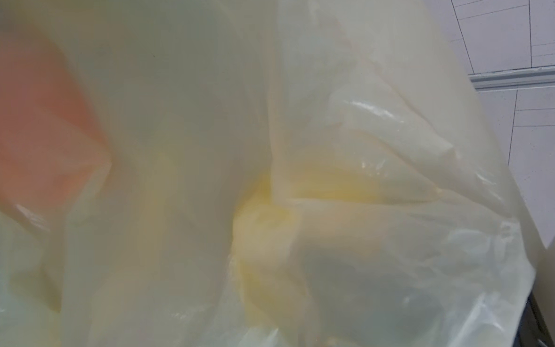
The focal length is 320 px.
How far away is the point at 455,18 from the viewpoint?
599mm

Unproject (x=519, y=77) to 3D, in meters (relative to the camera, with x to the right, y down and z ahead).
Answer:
(0.581, -0.215, 0.682)

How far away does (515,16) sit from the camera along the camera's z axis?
556 mm

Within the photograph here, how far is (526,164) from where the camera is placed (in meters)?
0.691

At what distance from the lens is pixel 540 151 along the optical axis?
2.223ft

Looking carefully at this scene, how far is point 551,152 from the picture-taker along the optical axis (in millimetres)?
661

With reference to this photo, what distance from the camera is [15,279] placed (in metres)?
0.175

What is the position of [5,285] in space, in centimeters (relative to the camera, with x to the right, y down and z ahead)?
(-13.0, 5.1, 17.3)

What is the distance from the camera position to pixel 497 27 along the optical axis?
0.588 m

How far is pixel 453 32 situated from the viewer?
63.4 cm

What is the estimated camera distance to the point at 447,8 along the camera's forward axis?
583 mm
